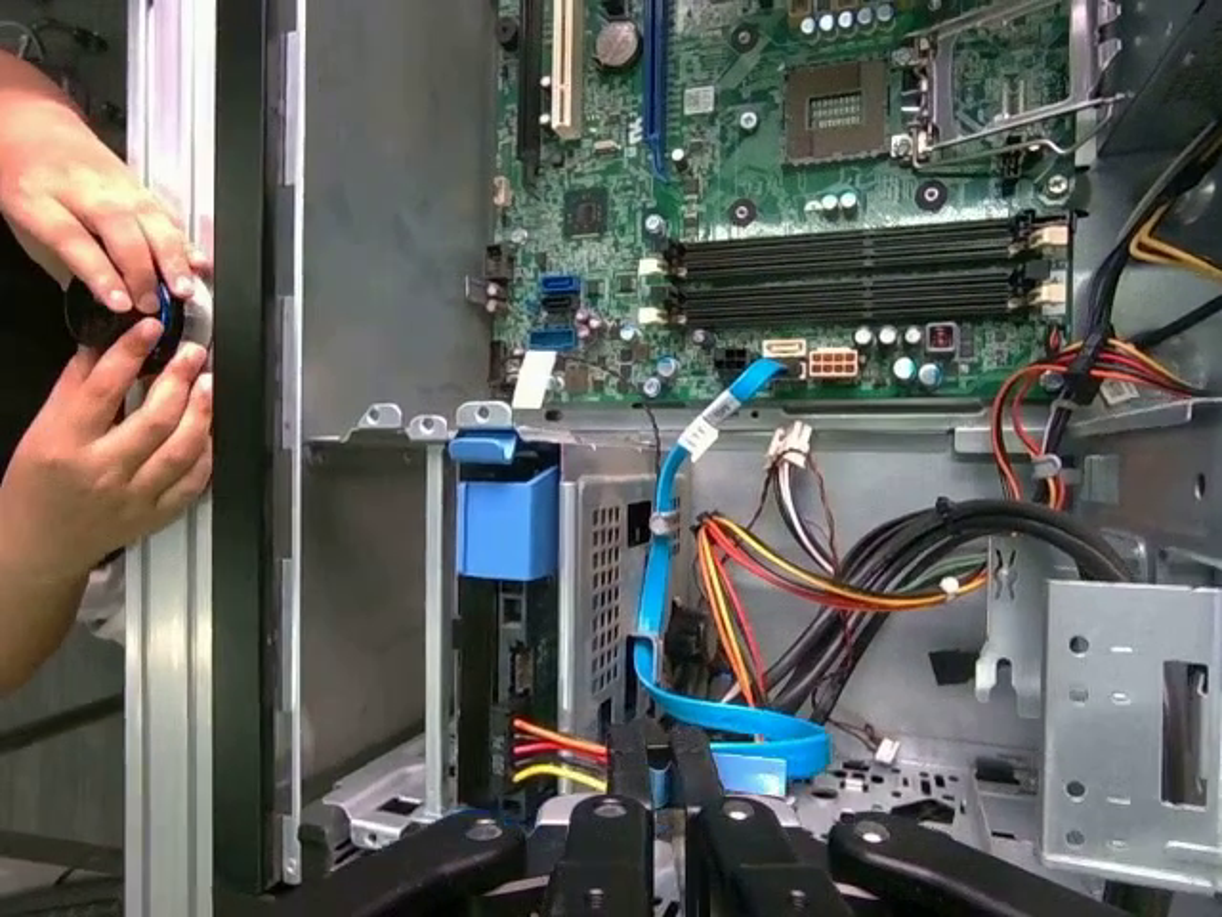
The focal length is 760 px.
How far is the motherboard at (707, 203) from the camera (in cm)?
32.1
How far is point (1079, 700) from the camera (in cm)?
15.5
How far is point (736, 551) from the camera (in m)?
0.268
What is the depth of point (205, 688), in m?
0.458
